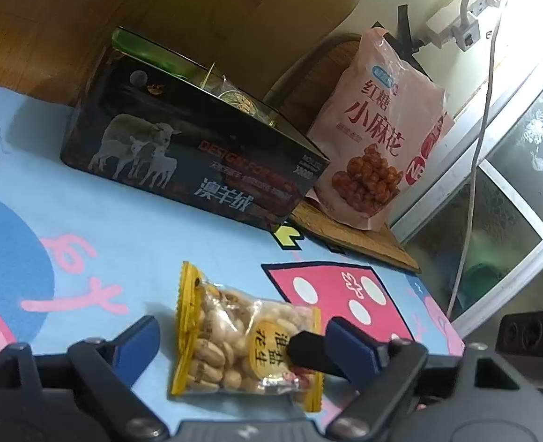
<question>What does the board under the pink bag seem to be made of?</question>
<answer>It seems to be made of wood.</answer>
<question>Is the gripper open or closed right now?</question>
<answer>The gripper is open, with its two black fingers spread apart.</answer>
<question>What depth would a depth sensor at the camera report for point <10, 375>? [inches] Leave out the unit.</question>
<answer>2.6</answer>
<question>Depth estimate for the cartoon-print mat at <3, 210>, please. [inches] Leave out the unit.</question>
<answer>5.5</answer>
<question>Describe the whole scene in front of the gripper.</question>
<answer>A small clear and gold packet that looks full of nuts lies on a light blue surface with colorful cartoon-style prints, near the black gripper fingers. Behind it are an open black box with sheep pictured on its side and a pink bag of snacks on a brown board. Part of a metal frame with a cable is visible on the right.</answer>
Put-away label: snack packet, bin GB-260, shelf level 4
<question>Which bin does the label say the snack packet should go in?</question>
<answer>The label says it should go in bin GB-260.</answer>
